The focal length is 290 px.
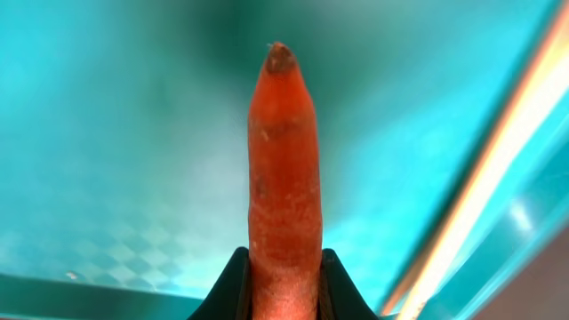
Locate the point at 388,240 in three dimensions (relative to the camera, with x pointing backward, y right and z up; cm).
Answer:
(-15.1, 5.4, -4.2)

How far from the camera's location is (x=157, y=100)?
0.108 metres

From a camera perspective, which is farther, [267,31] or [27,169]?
[27,169]

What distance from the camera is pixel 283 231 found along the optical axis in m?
0.075

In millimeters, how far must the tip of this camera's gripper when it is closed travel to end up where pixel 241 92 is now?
62

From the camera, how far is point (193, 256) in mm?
152

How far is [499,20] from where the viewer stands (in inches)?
3.84

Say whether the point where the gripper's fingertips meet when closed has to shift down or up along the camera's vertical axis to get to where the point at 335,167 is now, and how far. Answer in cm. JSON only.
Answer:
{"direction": "up", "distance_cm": 3.1}

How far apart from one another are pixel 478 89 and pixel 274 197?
93 mm

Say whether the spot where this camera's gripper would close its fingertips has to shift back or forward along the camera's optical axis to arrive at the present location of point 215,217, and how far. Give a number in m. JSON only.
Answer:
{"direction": "forward", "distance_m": 0.043}

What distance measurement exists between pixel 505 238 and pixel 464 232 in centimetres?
2.0

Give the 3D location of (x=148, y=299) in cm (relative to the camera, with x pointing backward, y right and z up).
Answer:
(-16.6, -7.9, -8.0)

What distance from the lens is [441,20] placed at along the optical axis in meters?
0.097

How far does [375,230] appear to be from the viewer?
0.147m

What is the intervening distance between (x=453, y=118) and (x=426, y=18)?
0.138 feet

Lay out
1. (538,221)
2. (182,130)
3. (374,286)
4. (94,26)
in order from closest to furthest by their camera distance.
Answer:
(94,26) → (182,130) → (538,221) → (374,286)

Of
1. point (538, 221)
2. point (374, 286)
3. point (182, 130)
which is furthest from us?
point (374, 286)

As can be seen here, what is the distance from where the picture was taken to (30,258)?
0.149 metres

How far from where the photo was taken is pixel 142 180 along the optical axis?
0.126 metres

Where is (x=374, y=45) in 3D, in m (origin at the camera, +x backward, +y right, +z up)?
(-0.100, 0.031, 0.040)

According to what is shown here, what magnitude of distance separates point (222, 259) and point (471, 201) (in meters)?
0.127

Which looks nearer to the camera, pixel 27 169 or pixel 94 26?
pixel 94 26

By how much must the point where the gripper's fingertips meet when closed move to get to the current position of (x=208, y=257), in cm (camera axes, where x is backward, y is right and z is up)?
(-5.7, -4.0, -1.7)

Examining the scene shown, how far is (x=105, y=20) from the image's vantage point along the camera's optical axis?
0.093 m

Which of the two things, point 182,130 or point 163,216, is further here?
point 163,216

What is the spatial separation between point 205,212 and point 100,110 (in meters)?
0.061

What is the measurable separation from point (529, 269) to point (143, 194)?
210mm
